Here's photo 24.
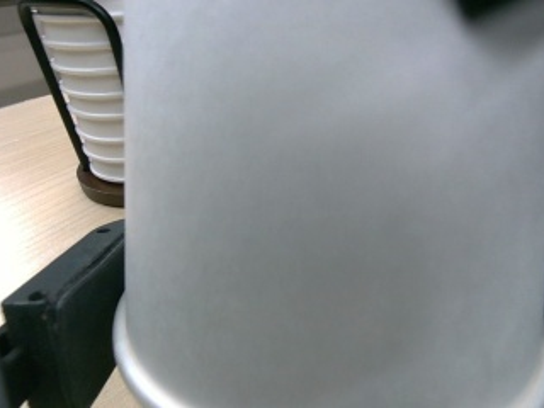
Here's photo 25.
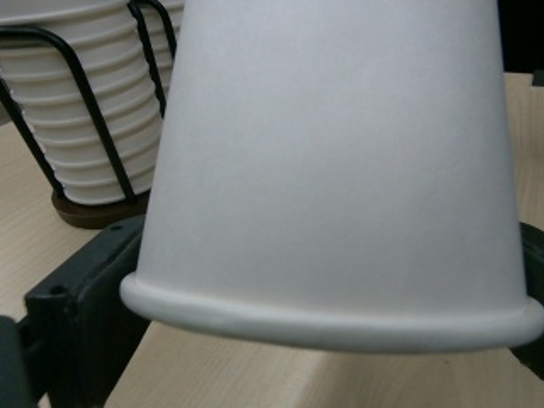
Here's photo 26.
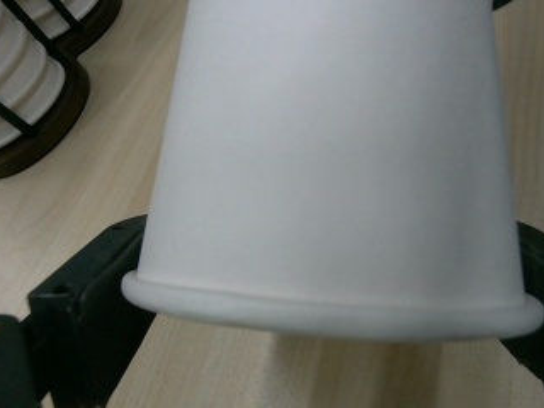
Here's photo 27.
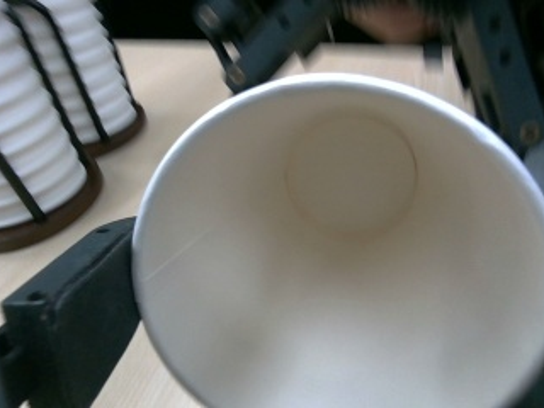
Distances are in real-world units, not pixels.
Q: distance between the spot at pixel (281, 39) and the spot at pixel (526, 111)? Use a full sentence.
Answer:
The vector from the spot at pixel (281, 39) to the spot at pixel (526, 111) has a length of 0.078 m.
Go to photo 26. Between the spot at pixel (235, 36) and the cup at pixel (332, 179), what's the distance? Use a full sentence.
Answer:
A straight line from the spot at pixel (235, 36) to the cup at pixel (332, 179) would be 0.029 m long.
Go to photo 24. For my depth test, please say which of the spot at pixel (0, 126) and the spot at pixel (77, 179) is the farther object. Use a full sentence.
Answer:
Between the spot at pixel (77, 179) and the spot at pixel (0, 126), the one that lies farther from the camera is the spot at pixel (0, 126).
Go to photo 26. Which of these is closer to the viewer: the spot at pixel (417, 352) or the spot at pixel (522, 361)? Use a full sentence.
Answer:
Between the spot at pixel (417, 352) and the spot at pixel (522, 361), the one that comes first in depth is the spot at pixel (522, 361).
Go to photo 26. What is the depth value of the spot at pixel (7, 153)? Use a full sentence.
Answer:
Measured from the camera, the spot at pixel (7, 153) is 0.227 m away.
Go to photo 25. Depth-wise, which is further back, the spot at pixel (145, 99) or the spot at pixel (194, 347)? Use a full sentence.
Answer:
Of the spot at pixel (145, 99) and the spot at pixel (194, 347), the more remote from the camera is the spot at pixel (145, 99).
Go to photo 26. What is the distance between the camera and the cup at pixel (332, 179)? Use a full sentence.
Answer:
The cup at pixel (332, 179) has a depth from the camera of 0.054 m.
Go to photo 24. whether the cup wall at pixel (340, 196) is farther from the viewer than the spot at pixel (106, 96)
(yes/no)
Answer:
no
